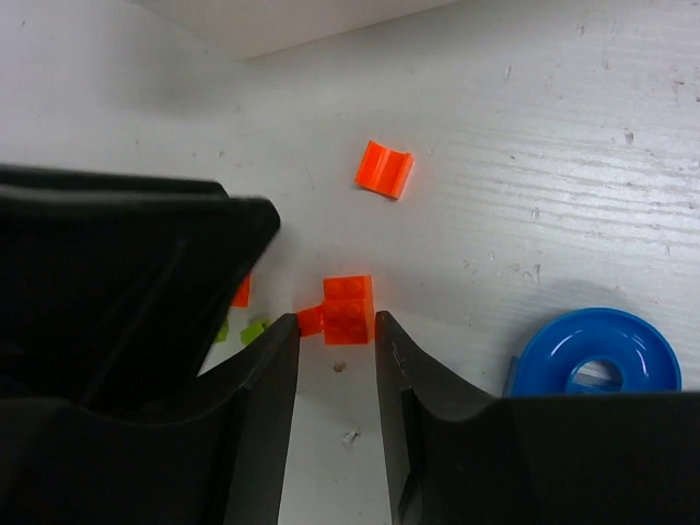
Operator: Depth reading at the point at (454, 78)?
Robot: It's 15.2 cm away.
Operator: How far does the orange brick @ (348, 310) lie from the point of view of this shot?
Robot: 15.0 cm from the camera.
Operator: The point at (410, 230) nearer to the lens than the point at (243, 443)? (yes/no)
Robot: no
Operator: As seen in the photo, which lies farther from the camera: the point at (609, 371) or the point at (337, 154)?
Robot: The point at (337, 154).
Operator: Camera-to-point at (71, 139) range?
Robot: 20.0 cm.
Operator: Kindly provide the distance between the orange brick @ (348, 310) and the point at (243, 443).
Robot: Around 8.2 cm.
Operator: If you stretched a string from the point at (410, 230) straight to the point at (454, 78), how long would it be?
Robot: It comes to 5.6 cm.
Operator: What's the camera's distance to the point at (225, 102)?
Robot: Maybe 17.7 cm.
